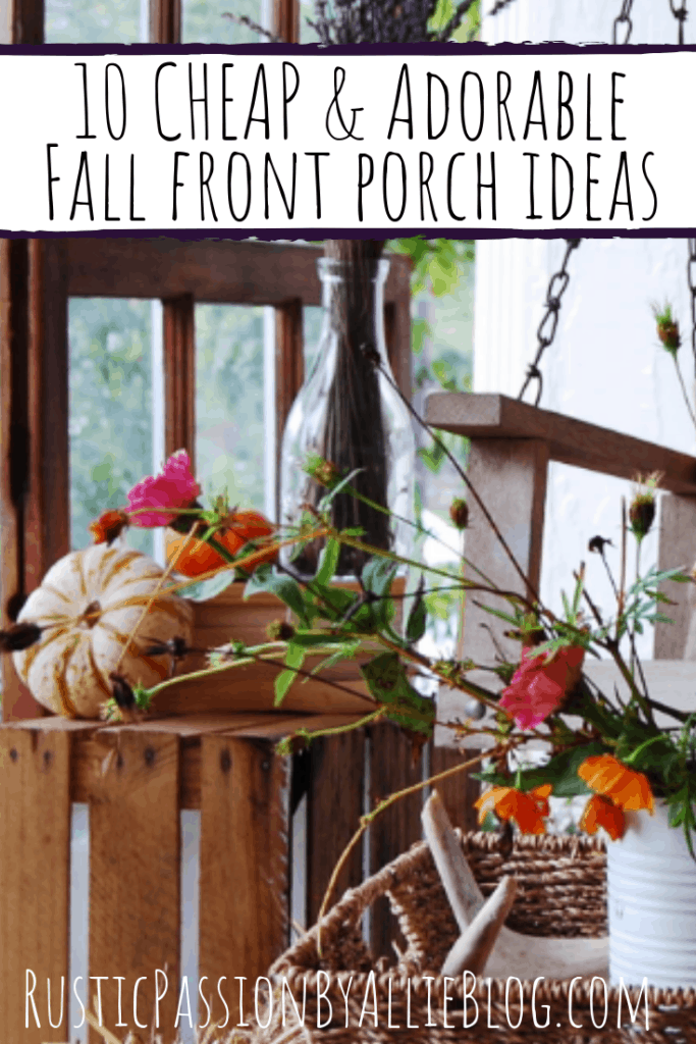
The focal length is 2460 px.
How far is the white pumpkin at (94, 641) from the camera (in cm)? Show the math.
Edge pixels: (18, 618), (192, 618)
Actual size ≈ 13.4 cm
Size in the image = 192 − 18 = 174 px
Depth = focal length × actual size ÷ size in the image = 2460 × 13.4 ÷ 174 = 189.4 cm
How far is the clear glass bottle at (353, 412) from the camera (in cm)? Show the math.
Edge pixels: (365, 241), (365, 541)
Actual size ≈ 23.9 cm
Size in the image = 541 − 241 = 300 px
Depth = focal length × actual size ÷ size in the image = 2460 × 23.9 ÷ 300 = 196.0 cm
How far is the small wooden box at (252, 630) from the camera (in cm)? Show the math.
Edge pixels: (149, 709), (374, 708)
Actual size ≈ 17.7 cm
Size in the image = √((374 − 149)² + (709 − 708)²) = 225 px
Depth = focal length × actual size ÷ size in the image = 2460 × 17.7 ÷ 225 = 193.5 cm
